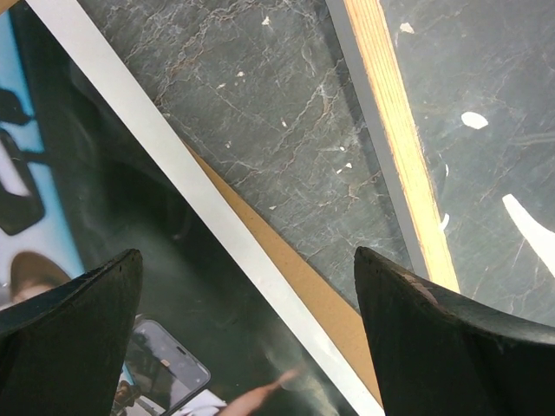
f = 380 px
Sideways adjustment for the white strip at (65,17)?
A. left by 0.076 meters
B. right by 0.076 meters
A. left by 0.076 meters
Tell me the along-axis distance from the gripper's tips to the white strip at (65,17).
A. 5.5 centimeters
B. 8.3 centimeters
B. 8.3 centimeters
